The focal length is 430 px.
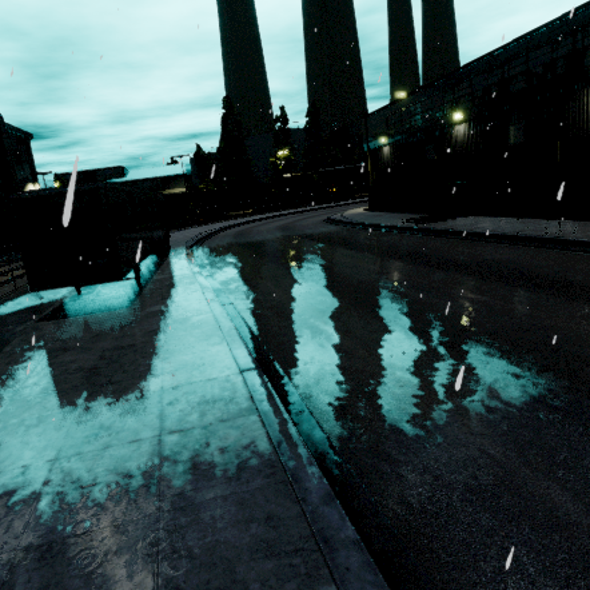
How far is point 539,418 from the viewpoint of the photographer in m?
5.47

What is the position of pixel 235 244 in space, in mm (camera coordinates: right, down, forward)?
(-4002, -3327, 27702)

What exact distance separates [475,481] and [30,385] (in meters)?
7.08

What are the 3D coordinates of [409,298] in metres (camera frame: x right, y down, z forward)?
(2.79, 0.06, 11.03)

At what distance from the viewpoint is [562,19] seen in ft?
55.8

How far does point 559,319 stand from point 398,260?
7.65m

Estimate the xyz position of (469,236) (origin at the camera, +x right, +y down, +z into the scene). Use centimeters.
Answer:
(729, -252, 1886)

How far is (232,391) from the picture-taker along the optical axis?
6299 millimetres

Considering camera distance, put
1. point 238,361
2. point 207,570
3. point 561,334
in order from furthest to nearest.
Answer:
point 561,334 → point 238,361 → point 207,570

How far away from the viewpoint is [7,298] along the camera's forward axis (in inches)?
684

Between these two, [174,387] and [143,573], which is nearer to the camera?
[143,573]

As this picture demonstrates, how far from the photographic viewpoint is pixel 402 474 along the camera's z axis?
469cm

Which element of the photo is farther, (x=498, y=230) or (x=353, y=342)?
(x=498, y=230)

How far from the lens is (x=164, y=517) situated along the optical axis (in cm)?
394

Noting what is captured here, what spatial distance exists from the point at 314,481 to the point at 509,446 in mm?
2268

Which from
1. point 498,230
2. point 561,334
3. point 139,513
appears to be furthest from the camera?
point 498,230

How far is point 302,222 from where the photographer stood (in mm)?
38834

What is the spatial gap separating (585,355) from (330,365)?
150 inches

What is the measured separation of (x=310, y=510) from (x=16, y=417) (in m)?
4.87

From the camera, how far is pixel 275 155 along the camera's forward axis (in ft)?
229

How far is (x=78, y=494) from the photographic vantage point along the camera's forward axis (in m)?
4.34

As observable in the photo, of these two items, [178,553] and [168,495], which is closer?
[178,553]

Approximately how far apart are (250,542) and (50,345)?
803cm
